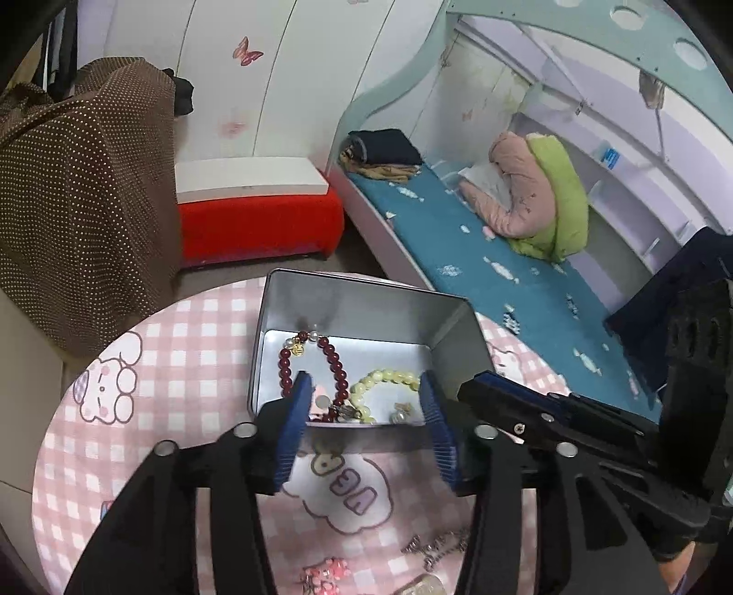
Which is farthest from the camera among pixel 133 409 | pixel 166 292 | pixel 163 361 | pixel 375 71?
pixel 375 71

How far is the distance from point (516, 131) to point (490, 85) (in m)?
0.42

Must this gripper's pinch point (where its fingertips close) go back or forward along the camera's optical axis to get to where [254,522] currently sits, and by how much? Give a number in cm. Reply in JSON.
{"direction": "back", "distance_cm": 8.7}

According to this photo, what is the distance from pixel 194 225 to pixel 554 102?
2155 millimetres

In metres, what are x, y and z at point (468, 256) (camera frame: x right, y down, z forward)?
(0.369, -0.183, 0.980)

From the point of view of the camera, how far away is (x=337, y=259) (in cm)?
140.4

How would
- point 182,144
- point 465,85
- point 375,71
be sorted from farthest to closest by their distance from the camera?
1. point 465,85
2. point 375,71
3. point 182,144

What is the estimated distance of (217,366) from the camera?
0.593ft

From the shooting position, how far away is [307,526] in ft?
0.43

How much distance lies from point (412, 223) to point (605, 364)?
40.10 inches

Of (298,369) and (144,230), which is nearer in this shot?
(298,369)

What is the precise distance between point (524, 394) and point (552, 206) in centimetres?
129.5

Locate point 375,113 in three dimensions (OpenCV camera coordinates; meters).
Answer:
(0.038, -0.947, 1.162)

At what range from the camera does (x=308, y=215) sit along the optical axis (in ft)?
3.62

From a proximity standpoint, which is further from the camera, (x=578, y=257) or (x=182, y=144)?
(x=578, y=257)

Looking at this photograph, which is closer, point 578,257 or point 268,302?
point 268,302

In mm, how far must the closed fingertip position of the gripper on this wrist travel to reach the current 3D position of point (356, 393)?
72

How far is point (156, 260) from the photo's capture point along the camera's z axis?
591 mm

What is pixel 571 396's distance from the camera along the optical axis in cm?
13.7

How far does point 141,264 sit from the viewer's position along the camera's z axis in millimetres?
471

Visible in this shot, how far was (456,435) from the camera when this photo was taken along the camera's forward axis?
0.255 ft

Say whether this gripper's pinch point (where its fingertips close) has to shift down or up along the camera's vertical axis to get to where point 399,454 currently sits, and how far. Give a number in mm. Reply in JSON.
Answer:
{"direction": "down", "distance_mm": 70}

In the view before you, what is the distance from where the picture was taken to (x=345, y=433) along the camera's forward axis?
12.8 centimetres

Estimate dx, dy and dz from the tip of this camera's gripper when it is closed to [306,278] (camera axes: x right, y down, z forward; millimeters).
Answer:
(-38, -52, 43)

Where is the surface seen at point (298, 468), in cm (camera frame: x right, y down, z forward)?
(-4.4, 10.3, 15.6)

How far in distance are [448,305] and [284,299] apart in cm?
11.8

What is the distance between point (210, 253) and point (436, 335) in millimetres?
1050
